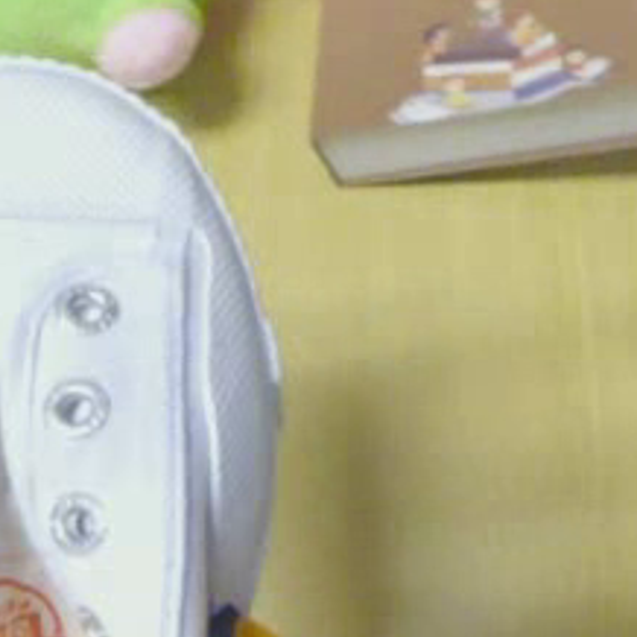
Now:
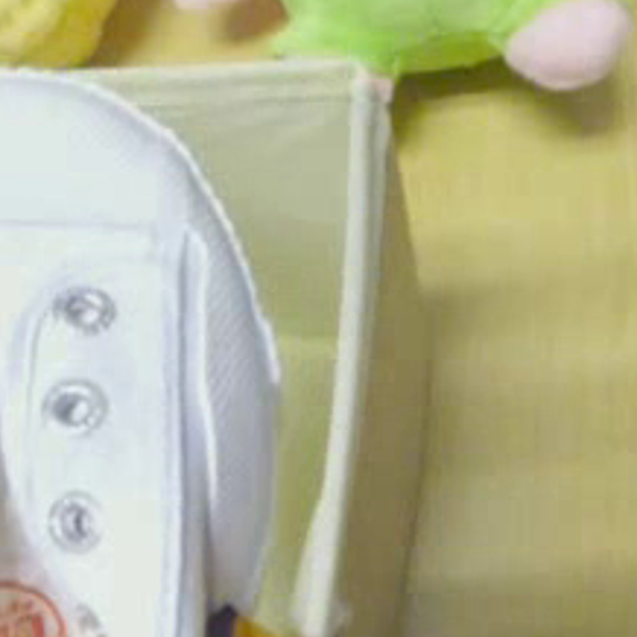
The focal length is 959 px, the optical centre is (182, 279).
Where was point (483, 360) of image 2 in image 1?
hidden
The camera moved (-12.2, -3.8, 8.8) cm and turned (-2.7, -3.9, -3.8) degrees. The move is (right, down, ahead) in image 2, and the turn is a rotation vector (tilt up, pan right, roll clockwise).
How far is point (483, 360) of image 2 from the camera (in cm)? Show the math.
In image 1: hidden, so can't triangulate
Depth by eye: about 34.9 cm
